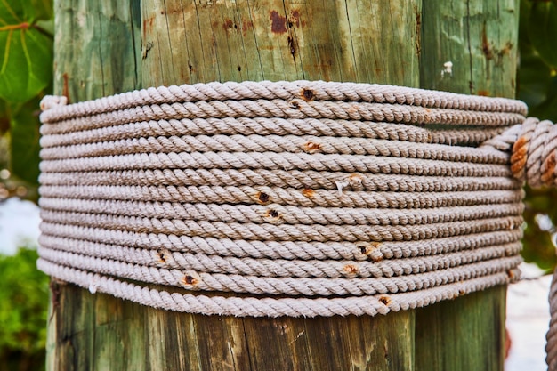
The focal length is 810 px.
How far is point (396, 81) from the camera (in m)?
0.949
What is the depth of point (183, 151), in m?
0.921
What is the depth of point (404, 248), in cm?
93.7
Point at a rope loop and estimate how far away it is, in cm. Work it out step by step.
Location: (287, 195)
Endpoints: (42, 198), (551, 181)
Span in the image = √((551 - 42)² + (198 - 181)²) = 509 px
True span ≈ 58.0 cm
Distance = focal length × true span / span in the image = 810 × 58.0 / 509 = 92.3 cm
